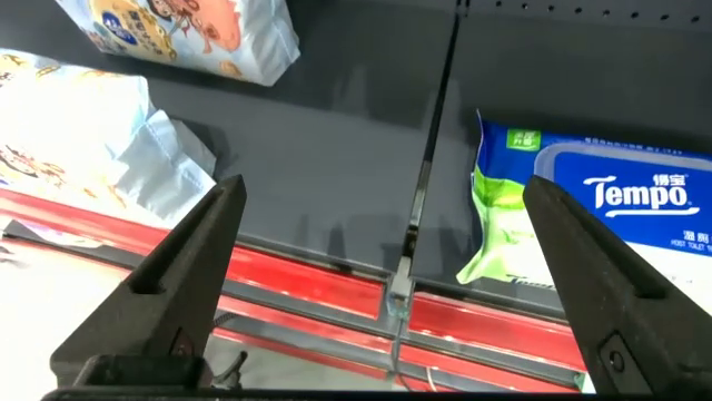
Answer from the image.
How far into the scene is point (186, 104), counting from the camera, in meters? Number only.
0.363
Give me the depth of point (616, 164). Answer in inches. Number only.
9.3
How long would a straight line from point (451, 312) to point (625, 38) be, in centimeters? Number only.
31.7
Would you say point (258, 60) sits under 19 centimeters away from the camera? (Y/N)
N
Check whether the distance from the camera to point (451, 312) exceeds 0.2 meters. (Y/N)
Y
